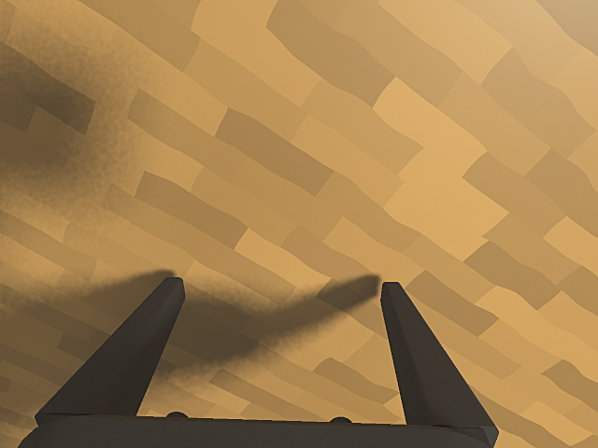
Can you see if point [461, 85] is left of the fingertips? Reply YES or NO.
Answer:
NO.
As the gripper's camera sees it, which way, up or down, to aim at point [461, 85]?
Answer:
Up.
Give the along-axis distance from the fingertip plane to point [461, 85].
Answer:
Approximately 6 mm.
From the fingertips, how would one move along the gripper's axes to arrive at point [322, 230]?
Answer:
15 mm right, 22 mm up, 7 mm forward.
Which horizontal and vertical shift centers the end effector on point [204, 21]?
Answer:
21 mm left, 88 mm up.
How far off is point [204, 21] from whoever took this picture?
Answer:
Approximately 111 mm.
